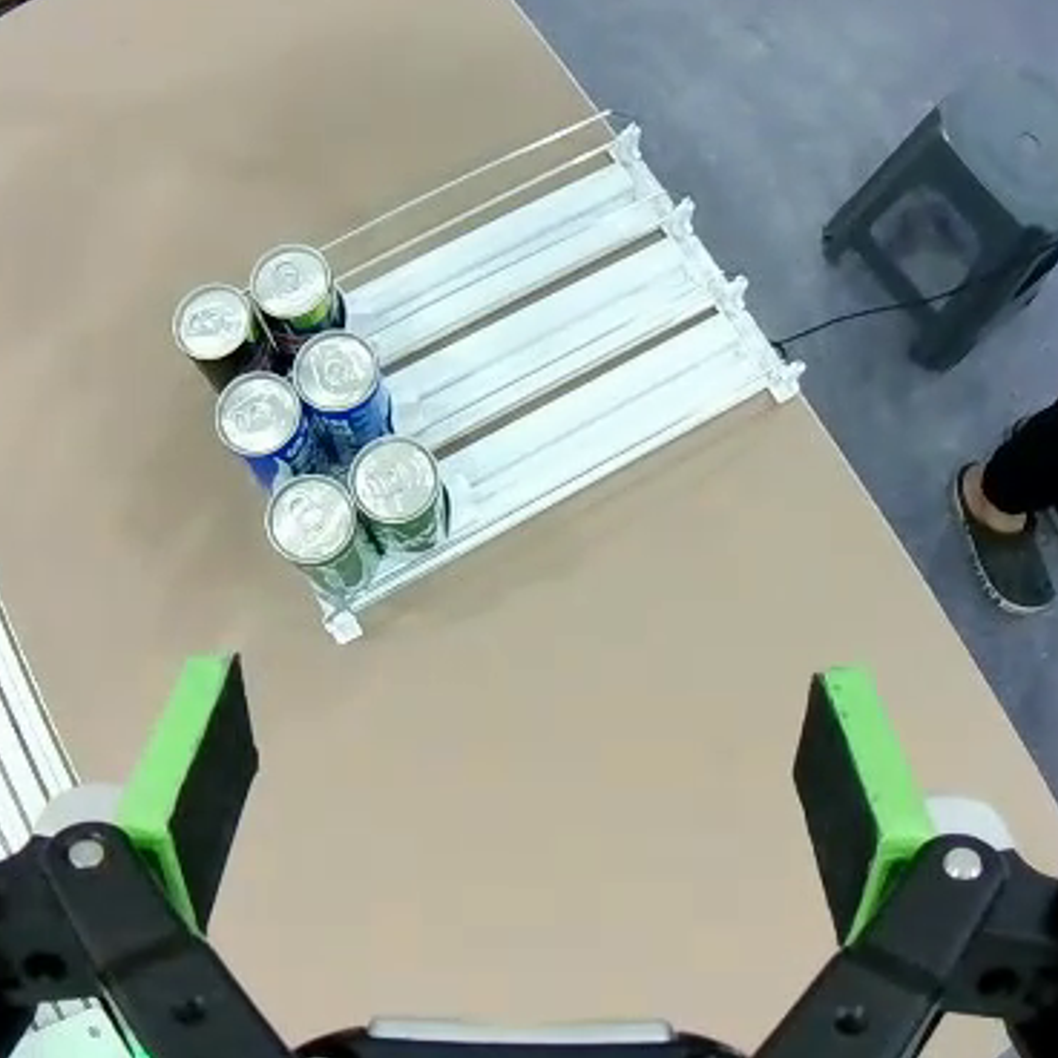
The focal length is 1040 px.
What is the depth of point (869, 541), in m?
0.720
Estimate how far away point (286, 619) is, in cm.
69.9
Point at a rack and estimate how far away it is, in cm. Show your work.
Pixel: (576, 332)
Edges: (428, 251), (564, 498)
Apparent size = sqrt((564 - 428)^2 + (498 - 251)^2) = 282 px
Real size ≈ 21.5 cm
Depth = focal length * real size / apparent size = 1040 * 21.5 / 282 = 79.3 cm
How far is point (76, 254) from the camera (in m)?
0.791
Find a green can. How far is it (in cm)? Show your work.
Pixel: (403, 501)
Edges: (363, 514), (437, 477)
Apparent size = sqrt((437 - 363)^2 + (514 - 477)^2) = 83 px
Real size ≈ 4.7 cm
Depth = focal length * real size / apparent size = 1040 * 4.7 / 83 = 58.9 cm
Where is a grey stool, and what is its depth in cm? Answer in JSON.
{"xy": [1004, 145], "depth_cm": 139.2}
